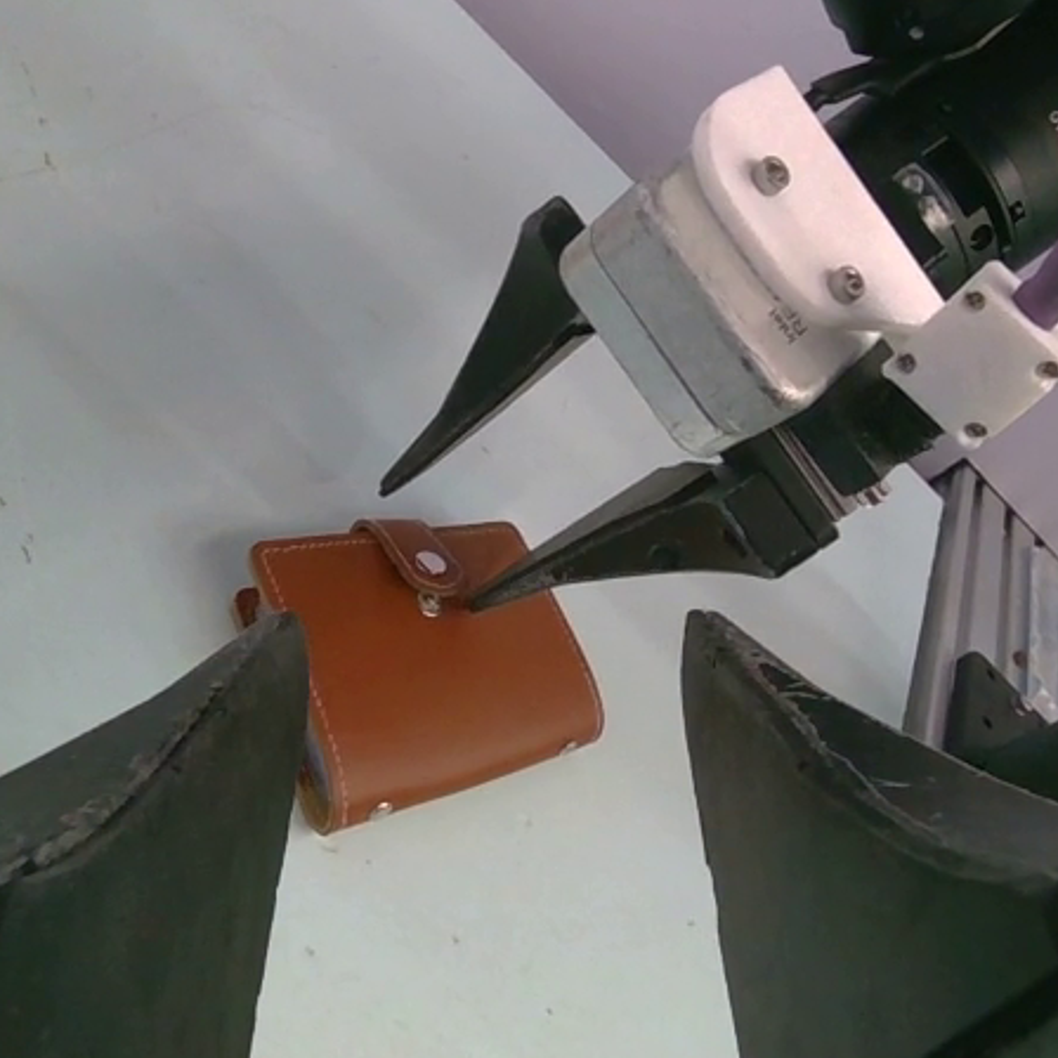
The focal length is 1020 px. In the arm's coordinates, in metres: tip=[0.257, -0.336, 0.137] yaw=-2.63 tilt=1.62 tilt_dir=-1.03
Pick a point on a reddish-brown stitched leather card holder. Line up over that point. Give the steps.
Reddish-brown stitched leather card holder: at (452, 690)
Spot straight below the gripper: (169, 917)
Gap right in the picture ≈ 0.060 m
Gap up in the picture ≈ 0.071 m
Picture right, in the arm's axes = (cos(yaw), sin(yaw)) = (cos(-2.63), sin(-2.63)) = (-0.872, -0.490)
Picture up, in the arm's axes = (-sin(yaw), cos(yaw)) = (0.490, -0.872)
Move = gap right × picture right + gap up × picture up = 0.060 × (-0.872, -0.490) + 0.071 × (0.490, -0.872) = (-0.018, -0.091) m
New position = tip + move = (0.257, -0.336) + (-0.018, -0.091) = (0.239, -0.427) m
Distance to move = √((-0.018)² + (-0.091)²) = 0.093 m
Lined up before moving (within 0.02 m)? 0.093 ≥ 0.02, so no
